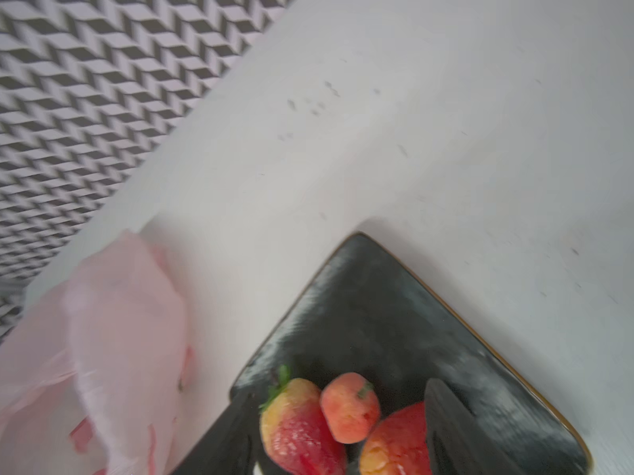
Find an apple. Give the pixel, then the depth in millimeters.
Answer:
(394, 446), 156 millimeters

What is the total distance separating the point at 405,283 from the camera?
200 millimetres

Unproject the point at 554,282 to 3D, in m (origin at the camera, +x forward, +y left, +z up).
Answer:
(0.171, -0.153, -0.027)

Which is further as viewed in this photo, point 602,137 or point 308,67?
point 308,67

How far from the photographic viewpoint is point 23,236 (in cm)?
57.2

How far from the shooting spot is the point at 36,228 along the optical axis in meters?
0.570

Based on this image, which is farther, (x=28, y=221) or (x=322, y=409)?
(x=28, y=221)

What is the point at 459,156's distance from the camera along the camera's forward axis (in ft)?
0.701

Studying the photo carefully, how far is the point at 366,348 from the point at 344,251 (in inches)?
2.95

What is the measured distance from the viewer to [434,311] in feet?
0.613

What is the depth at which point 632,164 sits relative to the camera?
165 millimetres

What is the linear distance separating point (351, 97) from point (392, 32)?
0.231 ft

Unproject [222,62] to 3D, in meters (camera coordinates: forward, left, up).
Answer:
(0.407, 0.143, 0.250)

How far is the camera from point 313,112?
29.6cm

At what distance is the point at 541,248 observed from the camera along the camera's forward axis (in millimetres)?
177

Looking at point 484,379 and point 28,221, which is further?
point 28,221

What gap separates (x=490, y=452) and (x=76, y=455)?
52.4 cm

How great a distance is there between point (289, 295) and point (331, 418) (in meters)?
0.107
